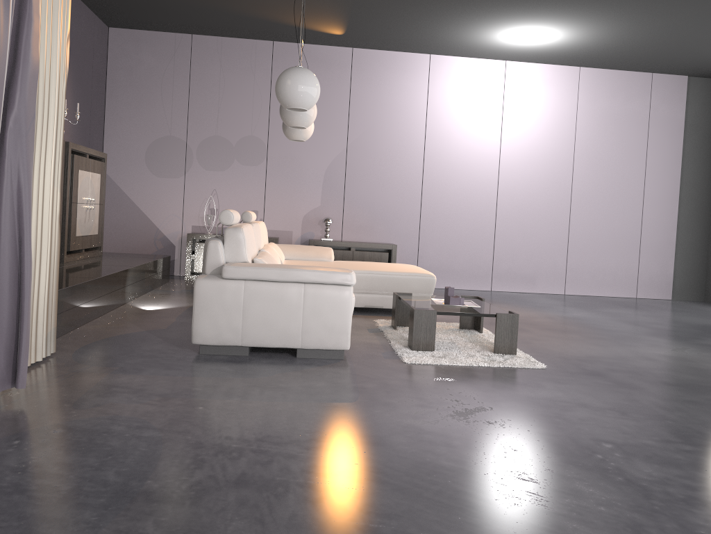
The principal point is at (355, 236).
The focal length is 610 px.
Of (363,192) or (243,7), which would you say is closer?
(243,7)

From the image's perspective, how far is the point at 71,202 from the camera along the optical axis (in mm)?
5581

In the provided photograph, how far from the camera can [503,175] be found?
8.02 meters

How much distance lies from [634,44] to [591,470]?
6.10m

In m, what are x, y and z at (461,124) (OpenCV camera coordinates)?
(1.37, -1.44, 7.95)

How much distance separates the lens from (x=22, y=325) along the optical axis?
2562 millimetres

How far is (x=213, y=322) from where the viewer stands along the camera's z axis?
3566 mm

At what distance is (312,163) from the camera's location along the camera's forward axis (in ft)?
25.6

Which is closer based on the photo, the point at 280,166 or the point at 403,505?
the point at 403,505

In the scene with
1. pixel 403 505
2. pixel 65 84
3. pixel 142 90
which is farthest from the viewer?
pixel 142 90

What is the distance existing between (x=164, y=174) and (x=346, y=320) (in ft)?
15.7

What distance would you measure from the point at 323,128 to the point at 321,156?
361mm

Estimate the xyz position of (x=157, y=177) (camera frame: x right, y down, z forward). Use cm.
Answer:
(-246, -73, 763)

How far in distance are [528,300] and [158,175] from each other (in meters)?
4.75

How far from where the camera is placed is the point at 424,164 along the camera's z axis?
7927 mm

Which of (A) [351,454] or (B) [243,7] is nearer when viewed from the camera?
(A) [351,454]

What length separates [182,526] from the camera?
1.64 metres

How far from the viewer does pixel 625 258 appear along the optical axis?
821 centimetres

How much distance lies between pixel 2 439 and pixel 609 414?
2.54 m

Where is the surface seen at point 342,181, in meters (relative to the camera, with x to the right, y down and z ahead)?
(-0.16, -0.70, 7.84)

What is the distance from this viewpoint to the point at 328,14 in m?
6.56

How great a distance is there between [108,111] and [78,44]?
110 cm

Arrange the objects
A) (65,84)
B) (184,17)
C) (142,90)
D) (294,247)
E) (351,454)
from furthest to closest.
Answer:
(142,90) → (184,17) → (294,247) → (65,84) → (351,454)
